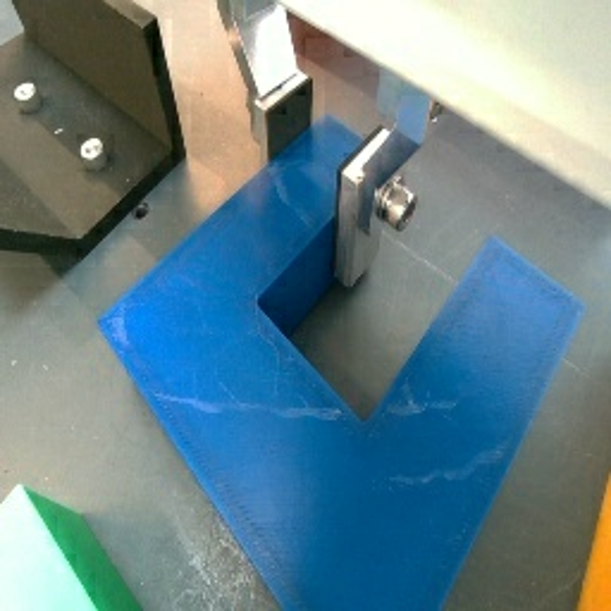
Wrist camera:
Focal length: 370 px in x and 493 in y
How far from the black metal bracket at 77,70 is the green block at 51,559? about 17.7 centimeters
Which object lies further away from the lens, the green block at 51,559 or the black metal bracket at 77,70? the black metal bracket
